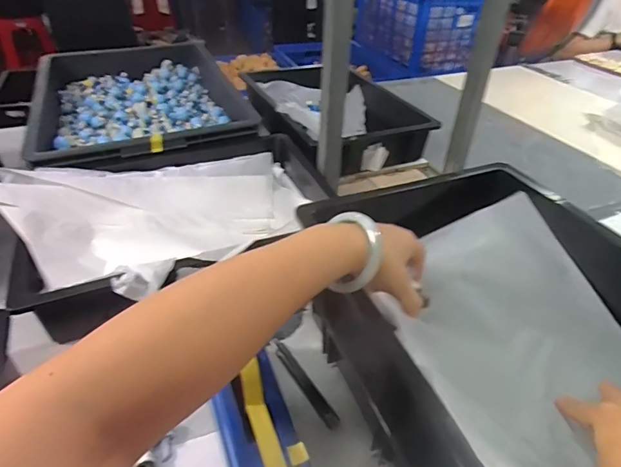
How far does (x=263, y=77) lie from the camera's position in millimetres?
1054

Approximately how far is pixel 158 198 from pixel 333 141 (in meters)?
0.30

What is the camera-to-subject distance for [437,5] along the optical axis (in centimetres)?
220.4

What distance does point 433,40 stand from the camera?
2.29 m

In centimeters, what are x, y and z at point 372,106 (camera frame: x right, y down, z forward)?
(15.5, -31.5, 104.4)

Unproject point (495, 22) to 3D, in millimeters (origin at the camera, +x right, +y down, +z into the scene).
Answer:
(290, -329, 656)

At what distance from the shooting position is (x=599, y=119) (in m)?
1.17

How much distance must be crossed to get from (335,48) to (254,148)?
28.2 cm

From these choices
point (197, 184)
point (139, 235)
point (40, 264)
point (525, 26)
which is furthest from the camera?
point (525, 26)

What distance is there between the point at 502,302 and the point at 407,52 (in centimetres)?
222.2

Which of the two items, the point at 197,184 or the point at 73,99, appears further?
the point at 73,99

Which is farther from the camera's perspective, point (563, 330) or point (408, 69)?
point (408, 69)

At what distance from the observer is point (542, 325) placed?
0.45 m

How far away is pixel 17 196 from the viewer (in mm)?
576

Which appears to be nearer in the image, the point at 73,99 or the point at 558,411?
the point at 558,411

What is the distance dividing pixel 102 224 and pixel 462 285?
1.703 ft

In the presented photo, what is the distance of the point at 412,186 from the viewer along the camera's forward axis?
0.52 metres

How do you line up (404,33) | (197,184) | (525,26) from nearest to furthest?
(197,184), (525,26), (404,33)

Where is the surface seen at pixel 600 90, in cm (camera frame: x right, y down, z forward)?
(95.2, -46.8, 137.6)

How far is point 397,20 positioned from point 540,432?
2.40m

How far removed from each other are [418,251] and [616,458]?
20.7cm

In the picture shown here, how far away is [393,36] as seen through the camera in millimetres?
2400

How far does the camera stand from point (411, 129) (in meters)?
0.82
